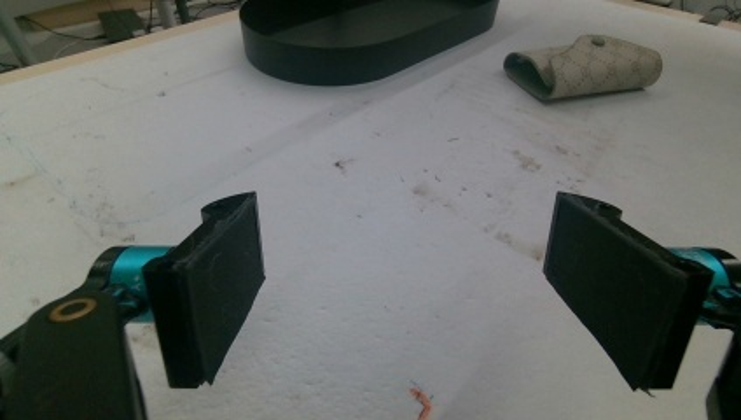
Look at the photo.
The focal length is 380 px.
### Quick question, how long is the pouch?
Around 12.2 centimeters, longest side.

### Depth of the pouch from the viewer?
29.6 centimeters or so.

